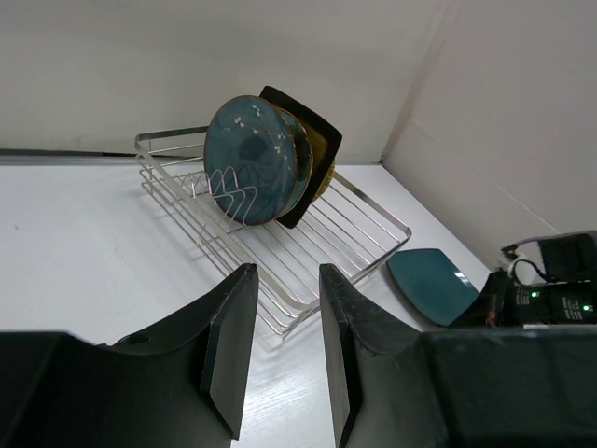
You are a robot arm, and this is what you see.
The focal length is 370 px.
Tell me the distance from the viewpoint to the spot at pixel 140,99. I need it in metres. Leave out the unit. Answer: 0.674
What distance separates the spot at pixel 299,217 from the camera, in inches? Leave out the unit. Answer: 25.3
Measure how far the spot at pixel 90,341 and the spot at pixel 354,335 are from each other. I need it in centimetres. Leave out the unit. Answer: 45.0
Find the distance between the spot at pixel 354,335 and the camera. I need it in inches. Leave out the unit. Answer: 2.9
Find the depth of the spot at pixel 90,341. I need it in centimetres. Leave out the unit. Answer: 42.6
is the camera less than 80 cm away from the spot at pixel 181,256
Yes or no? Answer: Yes
